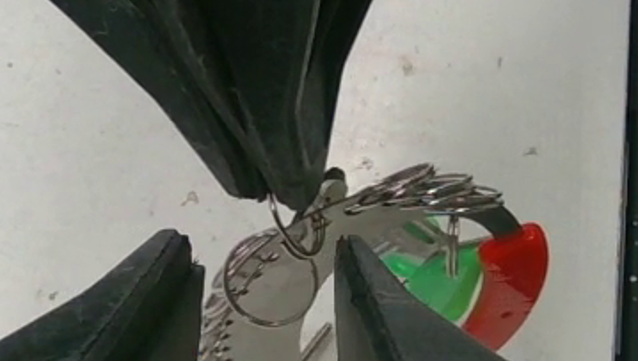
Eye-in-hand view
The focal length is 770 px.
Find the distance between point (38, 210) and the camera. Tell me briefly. The distance between the lens and point (38, 210) is 34.2 cm.
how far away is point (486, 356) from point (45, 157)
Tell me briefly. The distance from point (45, 157) to point (486, 356) is 30.7 cm.
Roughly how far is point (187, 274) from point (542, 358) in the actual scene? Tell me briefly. Taking depth into account, point (187, 274) and point (542, 358) are 20.0 cm apart.
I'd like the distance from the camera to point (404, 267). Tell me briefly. Point (404, 267) is at a depth of 18.2 cm.
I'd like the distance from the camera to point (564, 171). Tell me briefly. From the lens, point (564, 171) is about 33.1 cm away.
